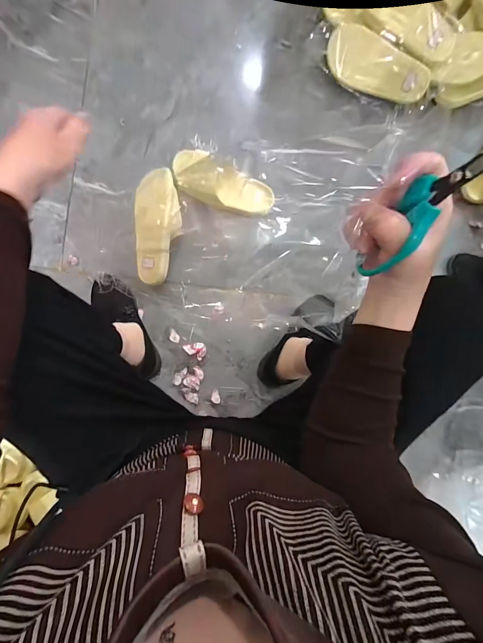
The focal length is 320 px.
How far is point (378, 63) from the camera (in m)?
0.747
